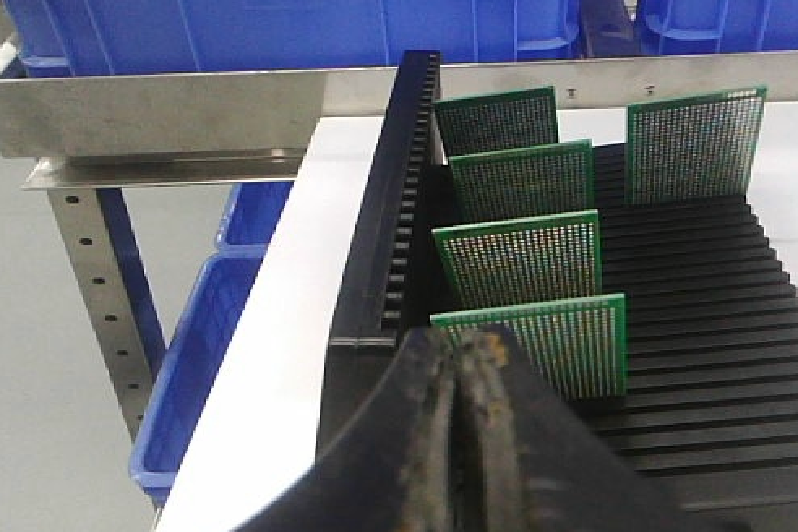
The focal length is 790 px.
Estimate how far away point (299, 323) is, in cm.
38.9
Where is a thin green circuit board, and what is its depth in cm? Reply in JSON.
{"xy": [526, 180], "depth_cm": 34.8}
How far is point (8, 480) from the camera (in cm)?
124.0
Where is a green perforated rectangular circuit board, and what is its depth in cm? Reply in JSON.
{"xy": [526, 258], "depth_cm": 30.0}
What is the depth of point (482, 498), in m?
0.095
